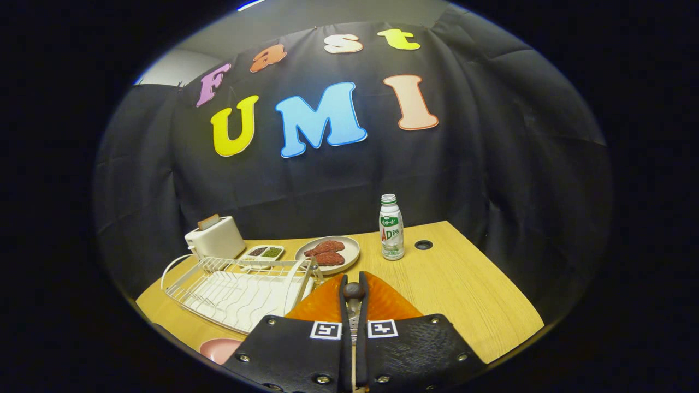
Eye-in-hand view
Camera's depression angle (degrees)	12°
